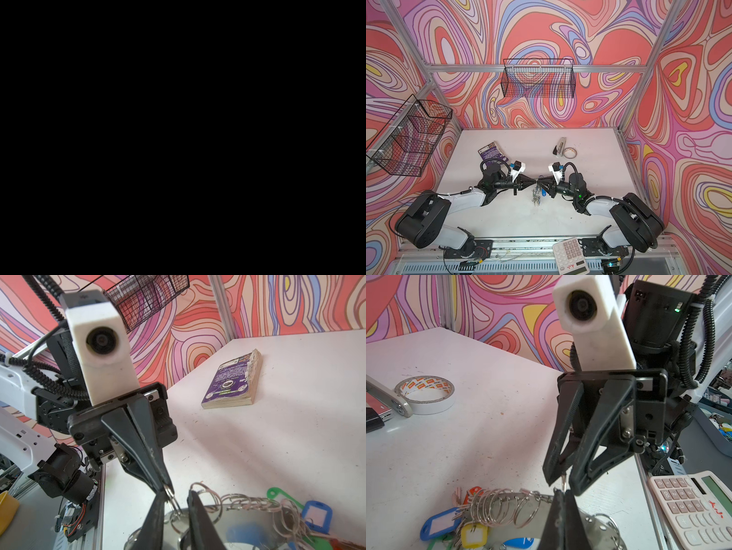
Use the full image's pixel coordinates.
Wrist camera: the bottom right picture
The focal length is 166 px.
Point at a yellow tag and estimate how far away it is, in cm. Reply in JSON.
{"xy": [474, 535], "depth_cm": 15.9}
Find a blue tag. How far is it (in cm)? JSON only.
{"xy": [437, 525], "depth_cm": 18.3}
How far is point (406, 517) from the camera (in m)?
0.193
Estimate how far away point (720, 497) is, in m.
0.319
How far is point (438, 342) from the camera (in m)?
0.521
